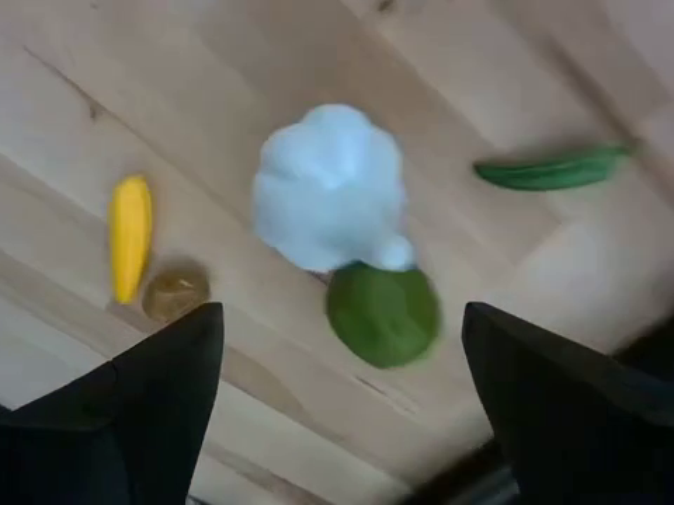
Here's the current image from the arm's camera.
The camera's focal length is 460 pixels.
Right or left: which way to slide the gripper toward the round green fruit? Answer in a sentence.

Compared with the jaws, the round green fruit is off to the right.

How far is the round green fruit from me, looking through this camera, in m? Answer in a sentence.

The depth at the round green fruit is 0.180 m.

